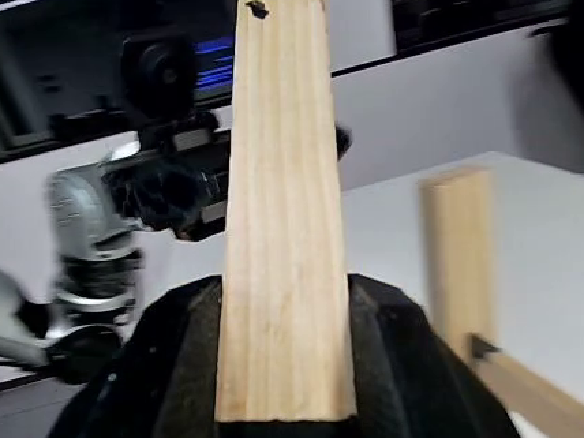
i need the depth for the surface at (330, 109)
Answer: 4.7 inches or so.
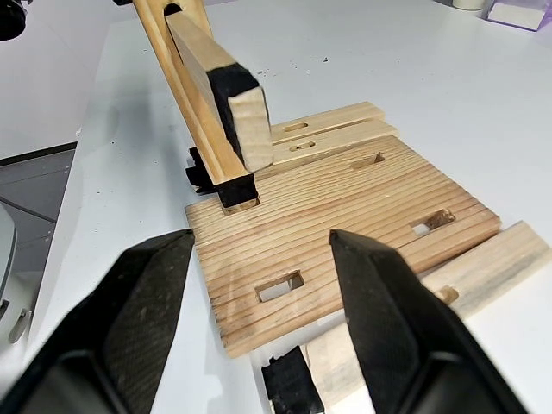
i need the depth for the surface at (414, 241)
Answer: 8.0 inches or so.
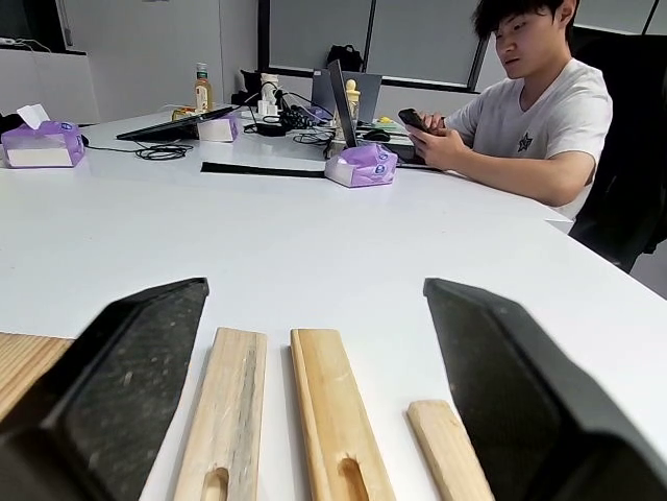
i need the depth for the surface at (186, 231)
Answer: 15.1 inches or so.
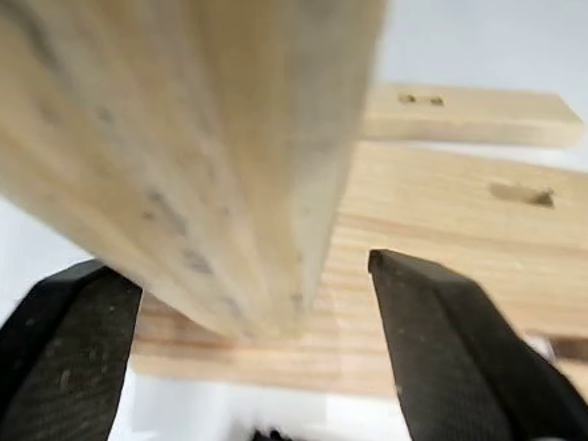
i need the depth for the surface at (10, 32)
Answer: 1.6 inches or so.
